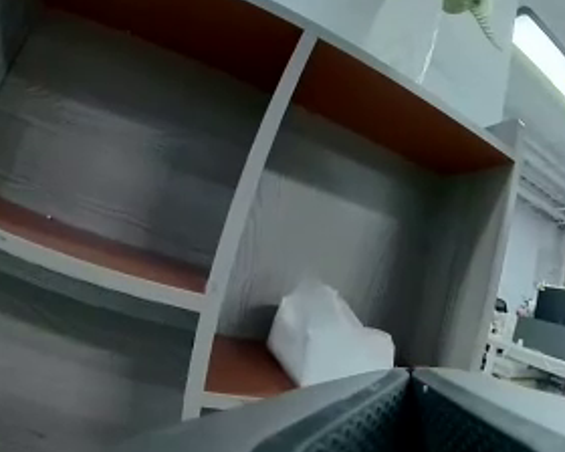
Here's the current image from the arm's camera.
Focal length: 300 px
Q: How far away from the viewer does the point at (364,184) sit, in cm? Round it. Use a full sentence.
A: The camera is separated from the point at (364,184) by 36 centimeters.
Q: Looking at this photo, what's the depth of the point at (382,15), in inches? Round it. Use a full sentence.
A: The camera sees the point at (382,15) at a depth of 11 inches.
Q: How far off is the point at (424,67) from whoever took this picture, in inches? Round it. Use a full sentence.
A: The point at (424,67) has a depth from the camera of 11 inches.
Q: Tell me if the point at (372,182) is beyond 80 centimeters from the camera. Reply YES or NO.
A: NO
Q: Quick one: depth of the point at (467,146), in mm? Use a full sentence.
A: From the lens, the point at (467,146) is about 273 millimeters away.
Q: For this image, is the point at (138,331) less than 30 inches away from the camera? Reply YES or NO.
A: YES
